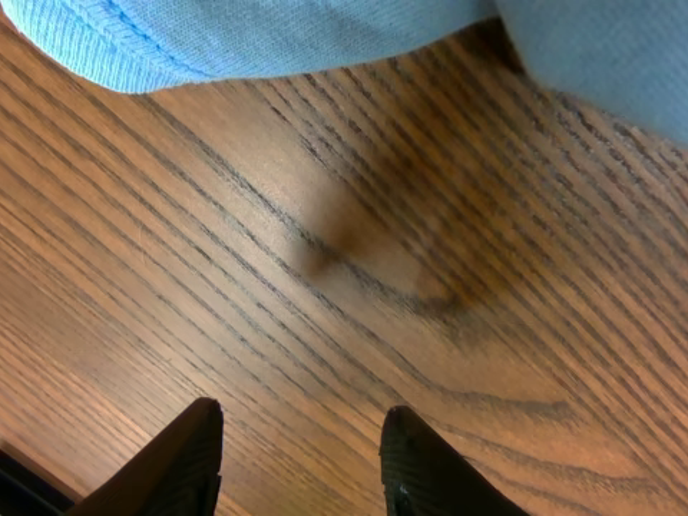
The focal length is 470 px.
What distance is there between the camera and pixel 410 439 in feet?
0.251

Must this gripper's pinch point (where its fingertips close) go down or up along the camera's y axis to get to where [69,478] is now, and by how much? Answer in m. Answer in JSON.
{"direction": "down", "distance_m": 0.062}

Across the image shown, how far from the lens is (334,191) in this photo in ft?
0.325

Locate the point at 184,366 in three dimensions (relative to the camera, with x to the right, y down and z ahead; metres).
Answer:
(-0.048, 0.033, 0.137)

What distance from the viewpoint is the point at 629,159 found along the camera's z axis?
8.4 cm

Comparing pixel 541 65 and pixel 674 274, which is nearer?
pixel 541 65

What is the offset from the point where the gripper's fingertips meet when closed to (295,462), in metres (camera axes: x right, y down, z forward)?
(-0.007, 0.032, 0.054)

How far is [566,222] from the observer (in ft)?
0.303

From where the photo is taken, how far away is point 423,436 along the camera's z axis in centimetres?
7.7

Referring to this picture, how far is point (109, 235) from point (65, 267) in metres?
0.022

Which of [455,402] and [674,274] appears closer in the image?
[674,274]

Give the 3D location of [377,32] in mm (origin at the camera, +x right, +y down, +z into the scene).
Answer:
(5, -36, 74)

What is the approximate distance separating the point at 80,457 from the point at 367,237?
161 mm

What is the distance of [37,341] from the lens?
0.149 m

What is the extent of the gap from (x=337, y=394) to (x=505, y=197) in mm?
70

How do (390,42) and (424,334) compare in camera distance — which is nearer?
(390,42)

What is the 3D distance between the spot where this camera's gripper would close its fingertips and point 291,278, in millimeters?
34

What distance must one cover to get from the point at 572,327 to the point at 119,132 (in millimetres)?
109

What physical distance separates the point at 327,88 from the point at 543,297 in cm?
6.2

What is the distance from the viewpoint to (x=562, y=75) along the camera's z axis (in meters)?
0.069

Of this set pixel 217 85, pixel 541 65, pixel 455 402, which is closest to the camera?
pixel 541 65

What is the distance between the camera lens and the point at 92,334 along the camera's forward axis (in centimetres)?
14.0

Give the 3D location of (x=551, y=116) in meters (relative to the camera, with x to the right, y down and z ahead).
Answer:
(0.036, -0.024, 0.083)

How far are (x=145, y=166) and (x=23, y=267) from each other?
0.061 metres

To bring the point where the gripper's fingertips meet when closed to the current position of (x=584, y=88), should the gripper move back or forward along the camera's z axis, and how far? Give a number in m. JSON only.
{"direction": "back", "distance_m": 0.025}

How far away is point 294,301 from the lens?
0.116 metres

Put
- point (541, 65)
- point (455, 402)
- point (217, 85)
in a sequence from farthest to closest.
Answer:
point (455, 402)
point (217, 85)
point (541, 65)
